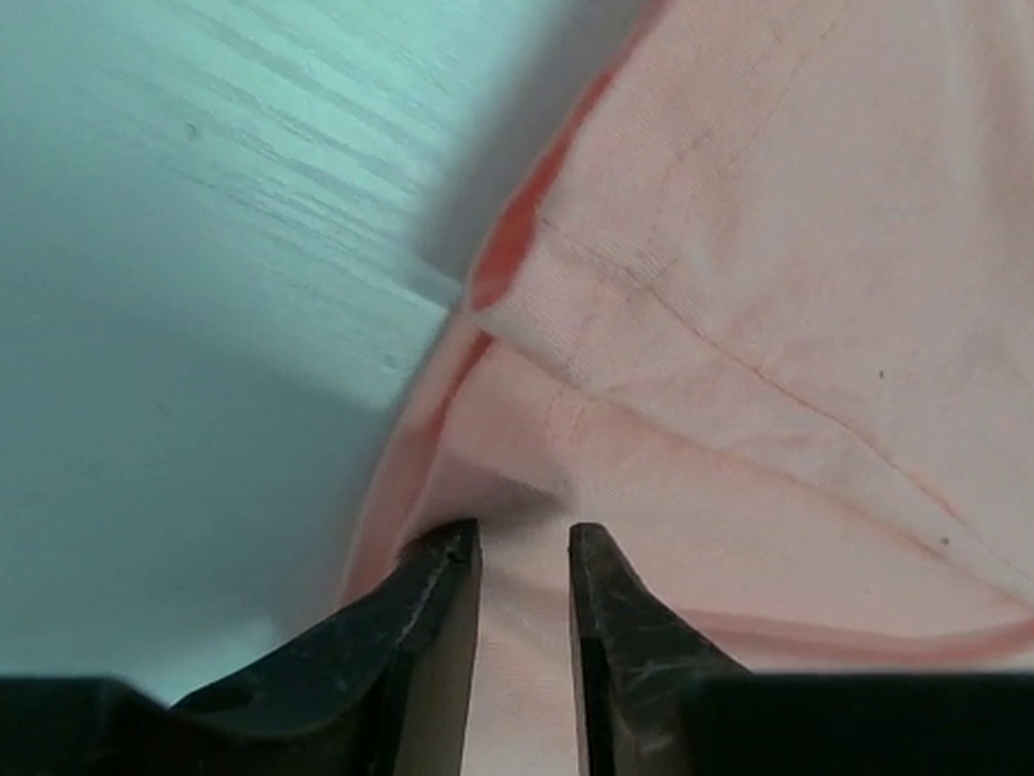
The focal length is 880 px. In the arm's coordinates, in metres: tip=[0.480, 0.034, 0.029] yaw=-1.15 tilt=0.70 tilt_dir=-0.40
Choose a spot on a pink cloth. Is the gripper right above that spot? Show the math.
Pink cloth: at (848, 312)
Going straight down, the gripper lands at: (508, 529)
Gap right in the image ≈ 0.073 m
Gap up in the image ≈ 0.030 m
Image right, in the arm's axes = (cos(yaw), sin(yaw)) = (cos(-1.15), sin(-1.15)) = (0.408, -0.913)
Image up, in the arm's axes = (-sin(yaw), cos(yaw)) = (0.913, 0.408)
Move = gap right * image right + gap up * image up = 0.073 * (0.408, -0.913) + 0.030 * (0.913, 0.408) = (0.057, -0.054) m
New position = tip + move = (0.480, 0.034) + (0.057, -0.054) = (0.537, -0.020) m
Length of the move = sqrt(0.057^2 + (-0.054)^2) = 0.079 m
Lined up (within 0.02 m)? 0.079 >= 0.02, so no
